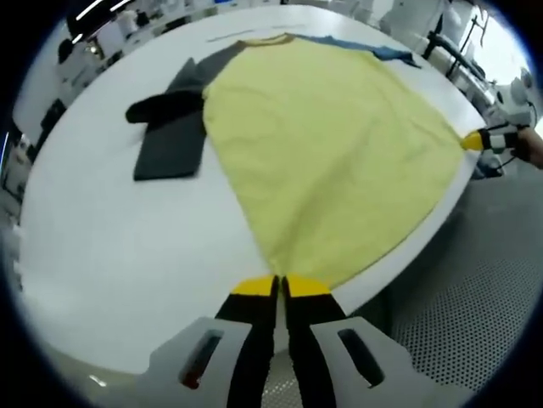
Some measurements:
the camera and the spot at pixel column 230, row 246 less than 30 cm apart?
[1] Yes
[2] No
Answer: 1
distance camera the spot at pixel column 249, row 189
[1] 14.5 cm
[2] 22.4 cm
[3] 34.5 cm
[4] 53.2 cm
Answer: 1
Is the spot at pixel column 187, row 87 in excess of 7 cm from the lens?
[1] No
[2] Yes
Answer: 2
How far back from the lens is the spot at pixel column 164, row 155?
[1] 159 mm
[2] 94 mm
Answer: 1
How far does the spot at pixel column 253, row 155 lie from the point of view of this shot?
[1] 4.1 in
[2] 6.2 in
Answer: 2
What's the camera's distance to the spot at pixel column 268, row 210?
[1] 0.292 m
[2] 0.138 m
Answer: 2
